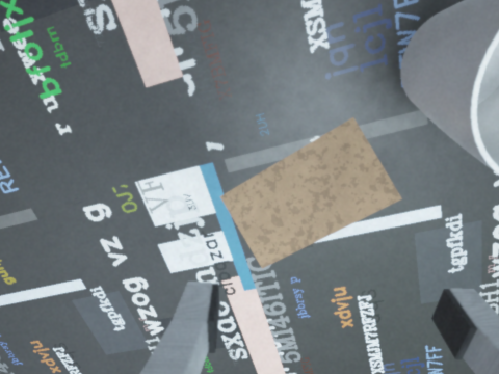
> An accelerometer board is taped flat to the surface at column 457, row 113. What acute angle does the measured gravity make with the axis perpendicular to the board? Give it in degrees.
86
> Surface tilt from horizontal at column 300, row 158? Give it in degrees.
20
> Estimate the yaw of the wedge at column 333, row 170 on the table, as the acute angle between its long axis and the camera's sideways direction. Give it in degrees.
34
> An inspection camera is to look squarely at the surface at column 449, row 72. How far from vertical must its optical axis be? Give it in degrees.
85
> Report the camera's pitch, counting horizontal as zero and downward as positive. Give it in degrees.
65
